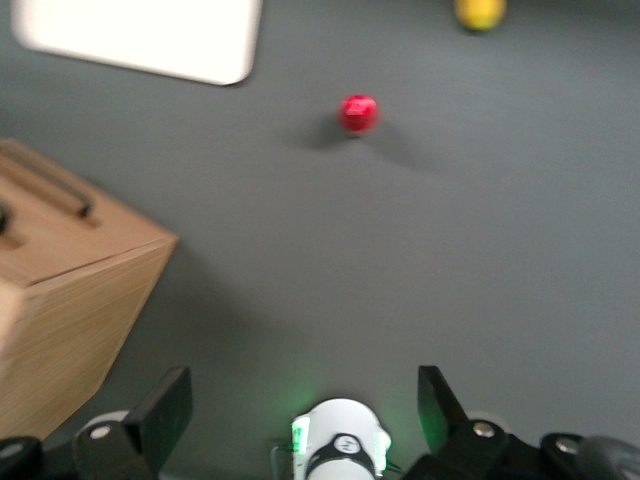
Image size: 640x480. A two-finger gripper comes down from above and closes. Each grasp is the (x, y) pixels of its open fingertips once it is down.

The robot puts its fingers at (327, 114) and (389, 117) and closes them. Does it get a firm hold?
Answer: Yes

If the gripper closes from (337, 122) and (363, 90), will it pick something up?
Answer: Yes

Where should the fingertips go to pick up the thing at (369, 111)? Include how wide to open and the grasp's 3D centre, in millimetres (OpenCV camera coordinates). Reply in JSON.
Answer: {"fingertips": [[334, 107], [379, 121]], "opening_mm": 67, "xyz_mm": [47, -180, 550]}

